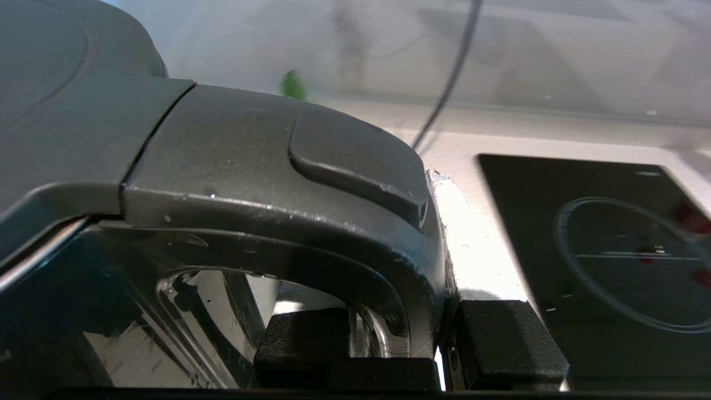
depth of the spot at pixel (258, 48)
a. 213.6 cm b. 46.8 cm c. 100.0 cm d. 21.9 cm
b
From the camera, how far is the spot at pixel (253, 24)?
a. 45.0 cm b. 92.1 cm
a
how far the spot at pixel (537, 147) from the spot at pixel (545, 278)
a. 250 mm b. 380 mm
a
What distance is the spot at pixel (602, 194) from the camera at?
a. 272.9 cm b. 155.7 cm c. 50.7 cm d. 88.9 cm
c
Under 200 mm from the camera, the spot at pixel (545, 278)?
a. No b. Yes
a
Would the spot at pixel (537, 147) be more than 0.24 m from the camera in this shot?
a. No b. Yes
b
